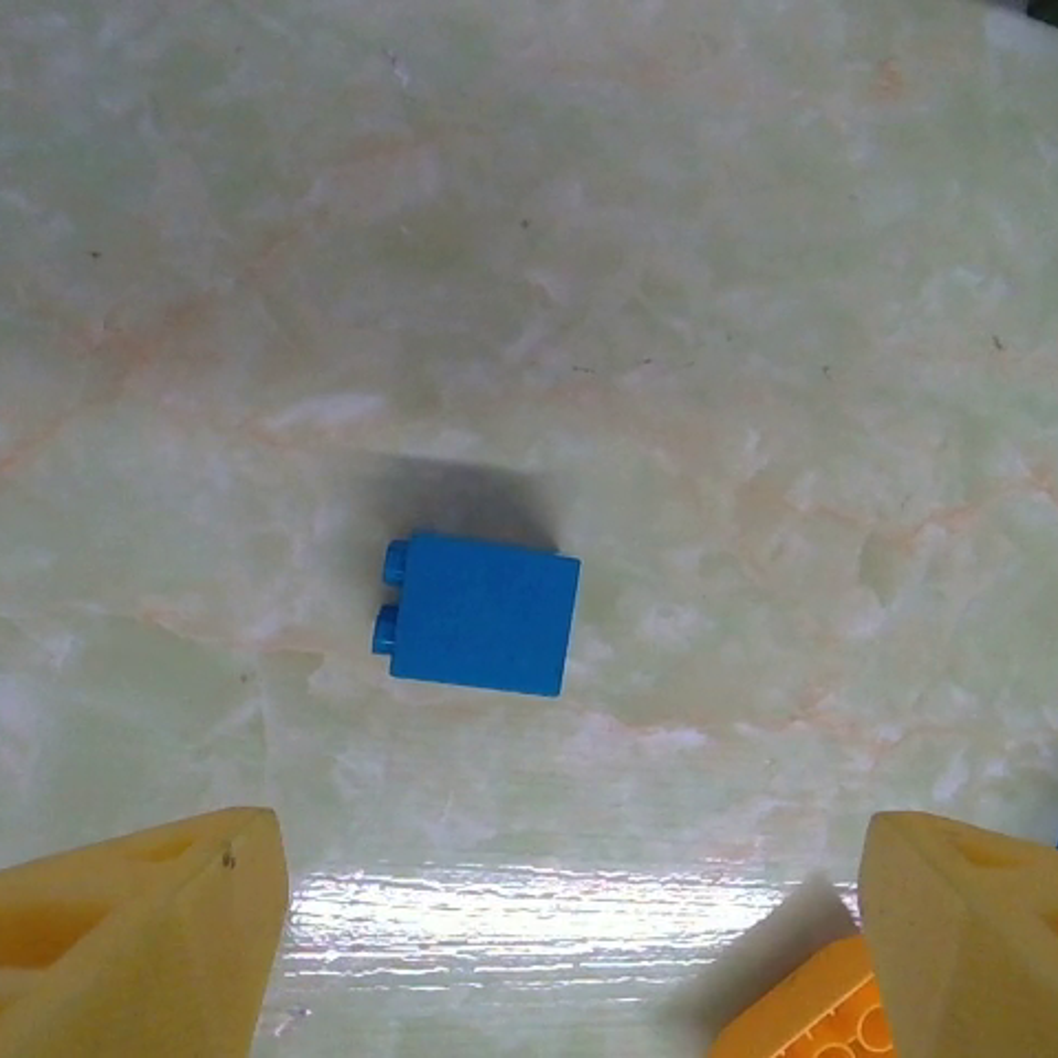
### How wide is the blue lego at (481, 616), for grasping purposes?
My estimate is 0.039 m.

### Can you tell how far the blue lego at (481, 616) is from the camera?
Somewhere near 0.193 m.

